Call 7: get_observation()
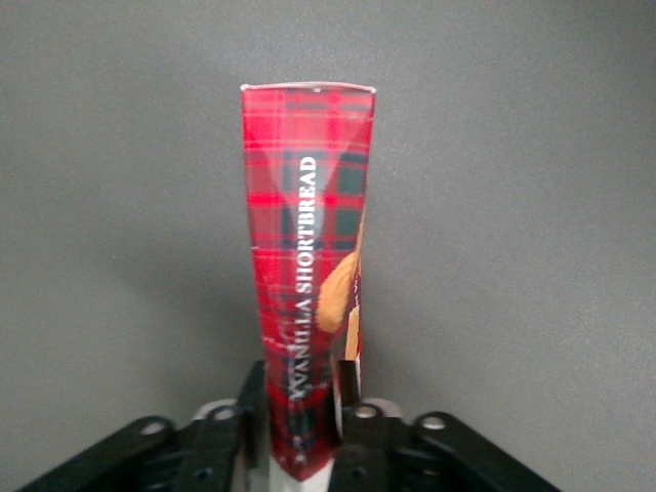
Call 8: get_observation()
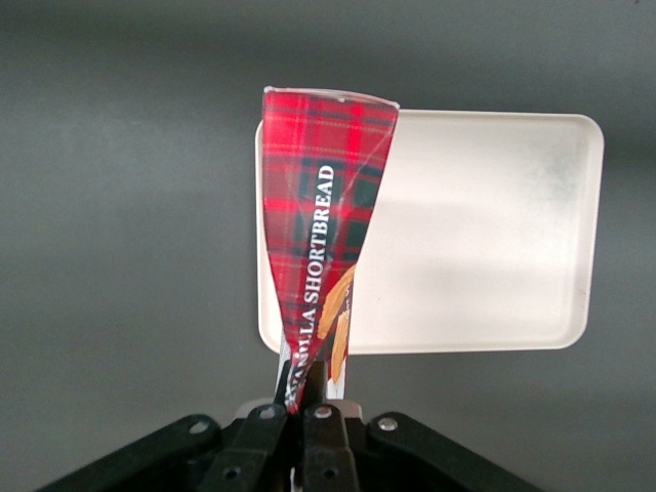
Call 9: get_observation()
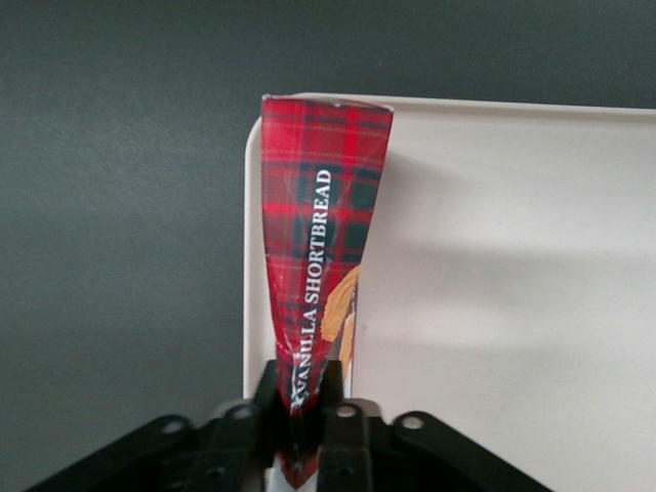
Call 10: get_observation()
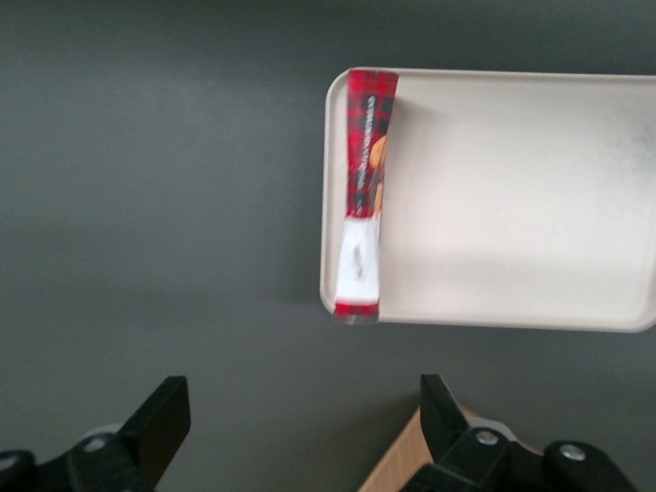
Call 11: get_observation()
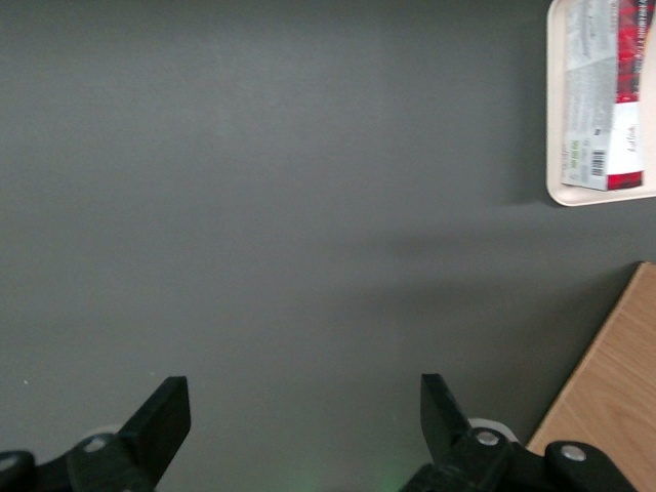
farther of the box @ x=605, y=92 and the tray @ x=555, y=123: The tray.
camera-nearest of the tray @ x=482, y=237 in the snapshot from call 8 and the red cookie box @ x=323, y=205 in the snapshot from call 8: The red cookie box.
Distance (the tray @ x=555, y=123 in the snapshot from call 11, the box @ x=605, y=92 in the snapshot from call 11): 3.6 inches.
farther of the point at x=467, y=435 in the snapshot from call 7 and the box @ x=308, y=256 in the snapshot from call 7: The box @ x=308, y=256 in the snapshot from call 7.
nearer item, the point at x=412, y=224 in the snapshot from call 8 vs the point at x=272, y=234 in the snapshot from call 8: The point at x=272, y=234 in the snapshot from call 8.
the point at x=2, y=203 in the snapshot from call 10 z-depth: 18.0 inches.
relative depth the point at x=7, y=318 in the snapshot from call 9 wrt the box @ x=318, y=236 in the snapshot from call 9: 4.4 inches.
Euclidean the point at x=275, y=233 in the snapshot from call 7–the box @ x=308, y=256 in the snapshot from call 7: 0.5 inches.
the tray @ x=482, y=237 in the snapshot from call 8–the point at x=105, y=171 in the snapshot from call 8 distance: 16.2 inches.
